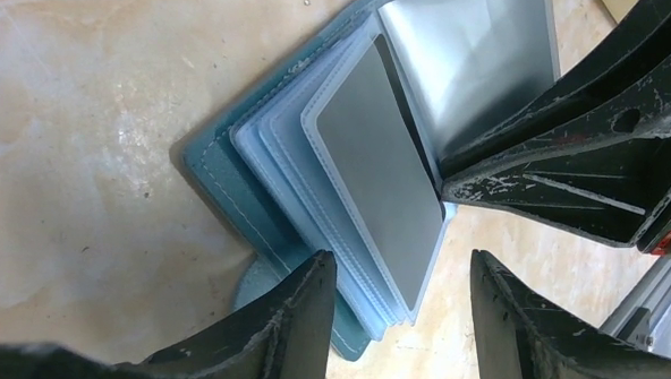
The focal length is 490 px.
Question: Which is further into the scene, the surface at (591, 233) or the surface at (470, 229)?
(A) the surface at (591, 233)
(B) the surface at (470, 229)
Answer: B

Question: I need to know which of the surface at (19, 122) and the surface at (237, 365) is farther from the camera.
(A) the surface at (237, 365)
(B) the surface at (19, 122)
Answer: B

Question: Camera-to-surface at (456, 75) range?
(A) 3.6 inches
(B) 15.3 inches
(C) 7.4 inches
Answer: C

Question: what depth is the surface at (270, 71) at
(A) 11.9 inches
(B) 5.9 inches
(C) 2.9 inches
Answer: B

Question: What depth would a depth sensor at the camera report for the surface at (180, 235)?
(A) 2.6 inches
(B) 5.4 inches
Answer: B

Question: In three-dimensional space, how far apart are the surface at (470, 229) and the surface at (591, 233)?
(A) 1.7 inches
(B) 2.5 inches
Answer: B

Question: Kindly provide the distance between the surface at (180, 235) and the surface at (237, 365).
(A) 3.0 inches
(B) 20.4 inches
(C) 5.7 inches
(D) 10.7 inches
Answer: A

